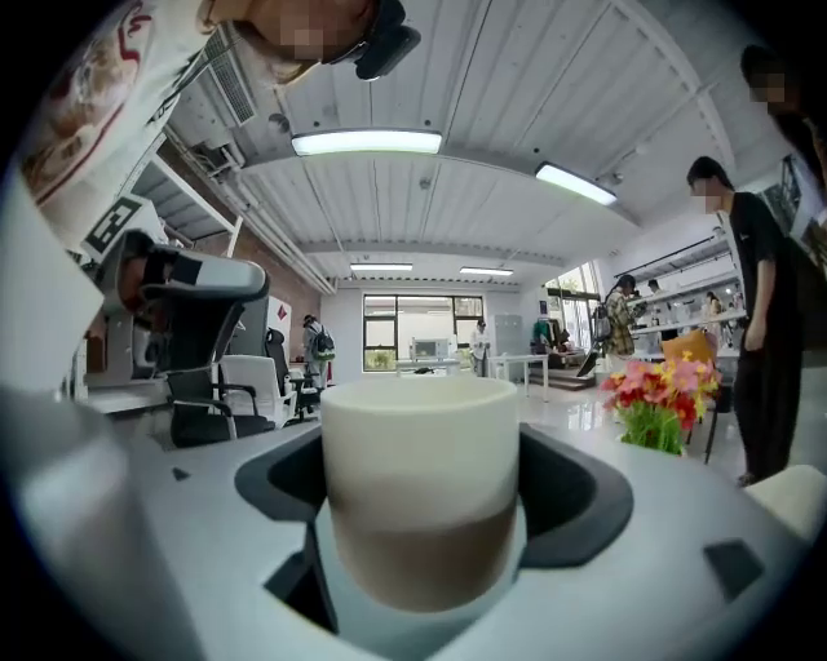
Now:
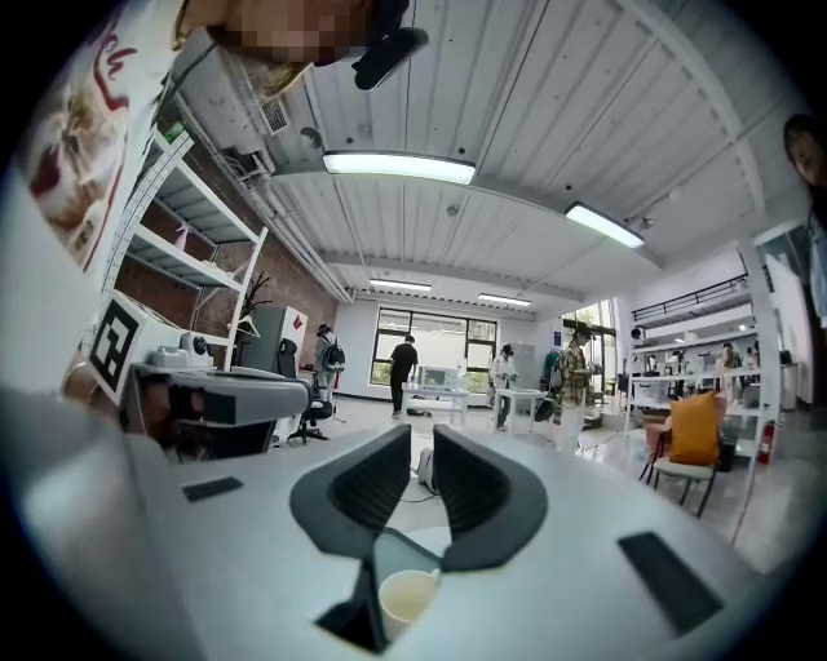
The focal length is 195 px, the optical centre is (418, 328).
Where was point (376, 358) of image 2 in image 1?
[367, 345]
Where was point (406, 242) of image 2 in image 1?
[382, 222]
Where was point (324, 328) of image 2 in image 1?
[310, 318]
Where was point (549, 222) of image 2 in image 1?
[521, 186]
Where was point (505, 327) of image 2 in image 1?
[491, 300]
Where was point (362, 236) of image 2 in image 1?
[337, 221]
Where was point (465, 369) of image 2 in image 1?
[456, 346]
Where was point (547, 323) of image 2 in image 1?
[531, 293]
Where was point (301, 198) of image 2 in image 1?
[273, 188]
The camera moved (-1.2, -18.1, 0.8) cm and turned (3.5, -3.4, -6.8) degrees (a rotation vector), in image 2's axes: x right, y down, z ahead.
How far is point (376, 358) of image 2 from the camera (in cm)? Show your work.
Same point in image 1: (367, 345)
Lens distortion: small
Corrected for the turn = (367, 345) rotated by (-3.5, 3.4, 6.8) degrees = (377, 351)
Parallax in y = 351 - 358 = -7 px, too small to triangulate
Depth ≈ 495.8 cm
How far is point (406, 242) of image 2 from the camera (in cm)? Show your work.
Same point in image 1: (382, 222)
Lens distortion: too large to triangulate
Depth ≈ 294.8 cm
